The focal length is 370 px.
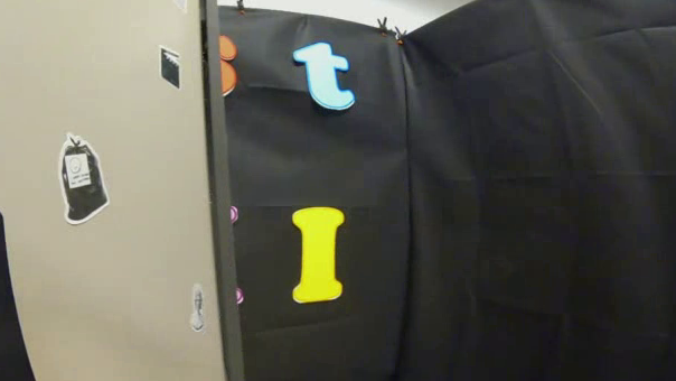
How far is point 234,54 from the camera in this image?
96.8cm

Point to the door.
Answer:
(26, 200)

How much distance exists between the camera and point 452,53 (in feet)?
3.297

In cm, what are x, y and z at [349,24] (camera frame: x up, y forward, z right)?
(68.7, 119.4, 8.3)

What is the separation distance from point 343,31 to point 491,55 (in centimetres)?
53.8

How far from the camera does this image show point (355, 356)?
104.8cm

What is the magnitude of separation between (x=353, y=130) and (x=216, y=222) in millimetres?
808

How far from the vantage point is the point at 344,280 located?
105.0 centimetres

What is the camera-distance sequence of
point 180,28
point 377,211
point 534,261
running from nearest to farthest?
point 180,28
point 534,261
point 377,211

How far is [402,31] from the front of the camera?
1304 mm

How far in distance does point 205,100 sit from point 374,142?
808mm

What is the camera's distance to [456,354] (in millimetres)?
904

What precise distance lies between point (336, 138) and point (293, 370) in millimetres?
806

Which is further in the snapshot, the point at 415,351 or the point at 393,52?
the point at 393,52

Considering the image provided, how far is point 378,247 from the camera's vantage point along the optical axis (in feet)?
3.628

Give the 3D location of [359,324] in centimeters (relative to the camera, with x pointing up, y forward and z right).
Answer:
(-46.7, 106.2, 8.5)

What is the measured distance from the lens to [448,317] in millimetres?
964

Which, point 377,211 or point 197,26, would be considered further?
point 377,211
